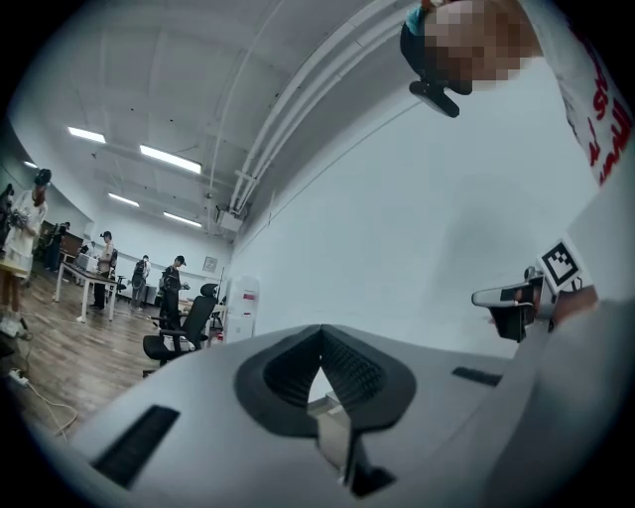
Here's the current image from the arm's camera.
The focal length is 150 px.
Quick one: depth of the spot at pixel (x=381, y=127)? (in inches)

Close to 29.3 in.

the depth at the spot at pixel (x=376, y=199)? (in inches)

Roughly 26.4 in.

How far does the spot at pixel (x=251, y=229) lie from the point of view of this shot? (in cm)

Around 299.5 cm.

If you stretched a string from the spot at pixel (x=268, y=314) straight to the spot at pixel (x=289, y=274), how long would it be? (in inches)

~19.1 in

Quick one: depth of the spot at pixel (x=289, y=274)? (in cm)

Maybe 117.5 cm.

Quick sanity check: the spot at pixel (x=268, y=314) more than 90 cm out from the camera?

yes

